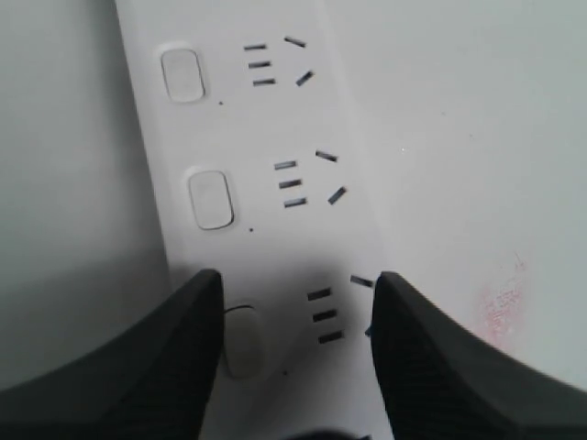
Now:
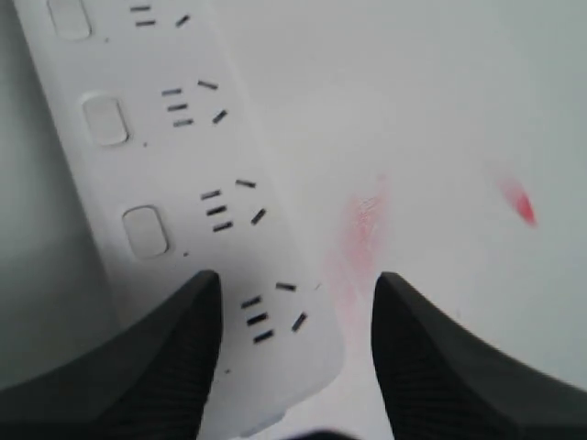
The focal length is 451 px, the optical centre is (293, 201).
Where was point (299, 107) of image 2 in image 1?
[421, 164]
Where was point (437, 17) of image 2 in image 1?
out of view
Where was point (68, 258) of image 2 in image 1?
hidden
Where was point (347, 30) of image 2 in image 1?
[484, 71]
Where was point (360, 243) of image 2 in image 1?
hidden
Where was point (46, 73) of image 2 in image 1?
[146, 131]
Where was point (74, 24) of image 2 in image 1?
[181, 74]
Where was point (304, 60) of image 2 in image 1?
[430, 106]
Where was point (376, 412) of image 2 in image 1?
out of view
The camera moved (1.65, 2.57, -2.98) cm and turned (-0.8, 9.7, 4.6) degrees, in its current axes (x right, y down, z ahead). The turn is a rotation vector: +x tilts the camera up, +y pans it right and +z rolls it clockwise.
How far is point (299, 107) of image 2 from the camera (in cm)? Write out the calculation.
Same point in image 1: (421, 164)
Lens distortion: small
Without the rotation = (421, 164) rotated by (0.8, -9.7, -4.6) degrees = (338, 152)
Parallax in y = 152 - 107 = 45 px
Pixels from centre = 152 - 201 = -49 px
Depth = (focal length * move down - pixels from centre * move ahead) / parallax = (451 * 2.57 - (-49) * (-2.98)) / 45 = (1159.07 - 146.02) / 45 = 1013.05 / 45 = 22.5 cm
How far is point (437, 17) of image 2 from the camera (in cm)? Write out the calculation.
Same point in image 1: out of view, so can't triangulate
Depth by eye ≈ 27.6 cm
